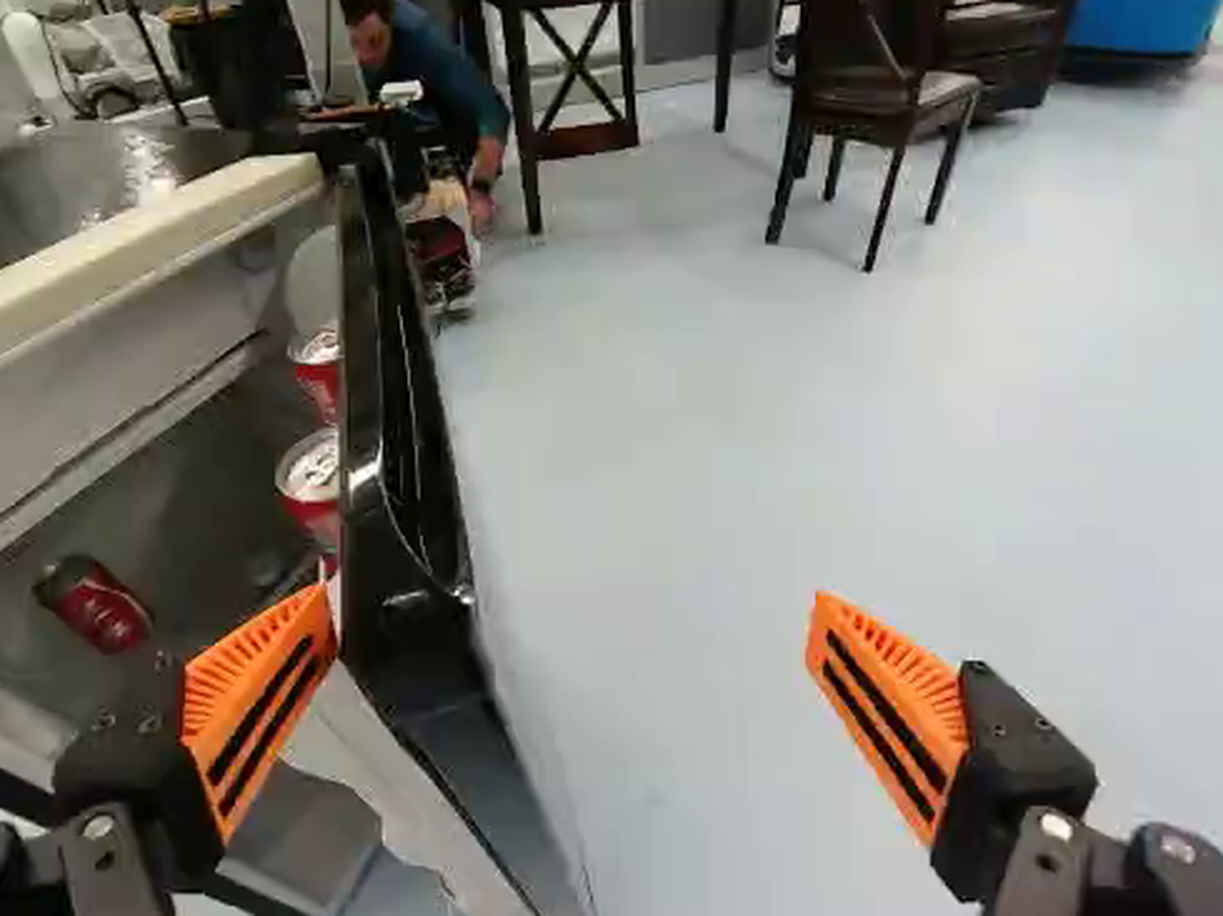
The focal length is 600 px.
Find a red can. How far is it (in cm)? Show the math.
Position in the image: (73, 584)
Edges: (51, 566), (141, 642)
Size in the image = √((141 - 51)² + (642 - 566)²) = 118 px
True size ≈ 11.2 cm
Distance from the camera = focal length · true size / size in the image = 600 · 11.2 / 118 = 56.9 cm
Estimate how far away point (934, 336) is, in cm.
159.8
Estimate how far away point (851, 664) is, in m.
0.155
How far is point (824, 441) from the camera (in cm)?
133.8
